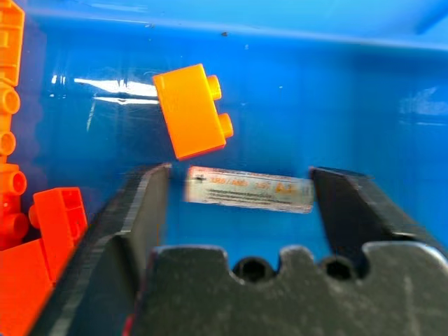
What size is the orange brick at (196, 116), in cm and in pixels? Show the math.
Real size: about 3.1 cm
Edges: (181, 68), (207, 152)
Size in pixels = sqrt((207 - 181)^2 + (152 - 68)^2) = 88 px
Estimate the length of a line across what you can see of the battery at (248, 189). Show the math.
Real size: about 1.4 cm
Edges: (247, 208), (250, 172)
Size in pixels = sqrt((250 - 247)^2 + (208 - 172)^2) = 36 px
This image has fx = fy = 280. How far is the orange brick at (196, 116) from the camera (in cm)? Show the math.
Depth = focal length * real size / size in pixels = 280 * 3.1 / 88 = 9.9 cm
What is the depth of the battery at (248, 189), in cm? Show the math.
Depth = focal length * real size / size in pixels = 280 * 1.4 / 36 = 10.9 cm
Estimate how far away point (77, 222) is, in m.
0.103
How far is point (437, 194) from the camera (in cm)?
12.1
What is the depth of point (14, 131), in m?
0.113
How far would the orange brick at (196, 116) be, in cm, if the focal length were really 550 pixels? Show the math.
Depth = focal length * real size / size in pixels = 550 * 3.1 / 88 = 19.4 cm
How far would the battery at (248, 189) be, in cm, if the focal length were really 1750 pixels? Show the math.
Depth = focal length * real size / size in pixels = 1750 * 1.4 / 36 = 68.1 cm
